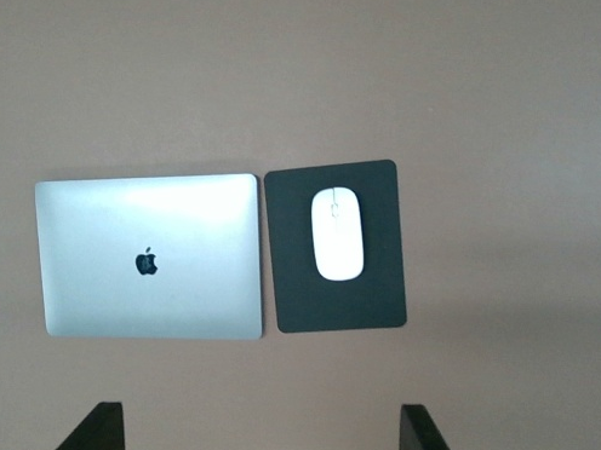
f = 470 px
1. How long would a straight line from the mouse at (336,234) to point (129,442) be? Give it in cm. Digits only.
41.0
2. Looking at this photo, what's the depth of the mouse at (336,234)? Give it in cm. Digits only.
57.2
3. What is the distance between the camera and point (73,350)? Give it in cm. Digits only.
63.2
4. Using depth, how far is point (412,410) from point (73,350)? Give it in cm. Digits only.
61.4
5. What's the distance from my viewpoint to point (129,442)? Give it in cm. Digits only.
63.0
